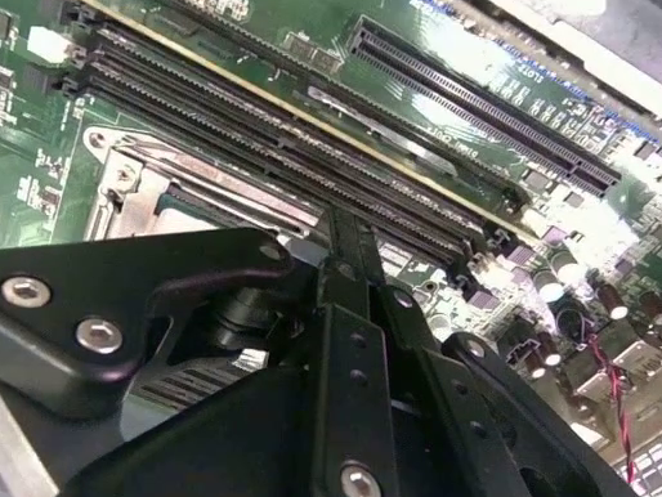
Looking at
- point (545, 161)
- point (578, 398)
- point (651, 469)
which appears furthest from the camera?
point (578, 398)

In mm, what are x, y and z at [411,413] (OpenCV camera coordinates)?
(15, 30, 92)

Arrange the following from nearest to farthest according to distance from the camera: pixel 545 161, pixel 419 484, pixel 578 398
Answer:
pixel 419 484 → pixel 545 161 → pixel 578 398

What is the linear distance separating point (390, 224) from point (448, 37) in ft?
0.20

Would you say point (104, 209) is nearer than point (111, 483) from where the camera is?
No

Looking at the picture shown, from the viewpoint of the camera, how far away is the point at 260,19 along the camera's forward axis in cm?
14.6

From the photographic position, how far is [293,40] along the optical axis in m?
0.15

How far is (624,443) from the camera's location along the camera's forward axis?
0.555ft

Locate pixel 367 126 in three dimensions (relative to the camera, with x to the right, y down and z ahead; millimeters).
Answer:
(11, -38, 160)

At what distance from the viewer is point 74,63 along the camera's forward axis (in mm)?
140

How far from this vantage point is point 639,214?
0.570 ft

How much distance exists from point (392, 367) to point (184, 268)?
47mm

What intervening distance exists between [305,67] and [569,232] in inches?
4.13

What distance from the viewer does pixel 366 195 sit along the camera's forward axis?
16.8 cm

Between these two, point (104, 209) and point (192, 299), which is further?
point (104, 209)

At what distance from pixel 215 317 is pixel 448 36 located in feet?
0.34

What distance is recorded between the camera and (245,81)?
0.401 ft

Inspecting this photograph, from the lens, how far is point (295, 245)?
0.13 m

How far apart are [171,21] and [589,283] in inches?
6.44

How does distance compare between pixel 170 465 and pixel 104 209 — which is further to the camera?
pixel 104 209

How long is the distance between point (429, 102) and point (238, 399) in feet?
0.37

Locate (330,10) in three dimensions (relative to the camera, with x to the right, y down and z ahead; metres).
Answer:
(0.000, -0.066, 0.144)

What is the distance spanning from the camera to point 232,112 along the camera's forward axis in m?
0.16
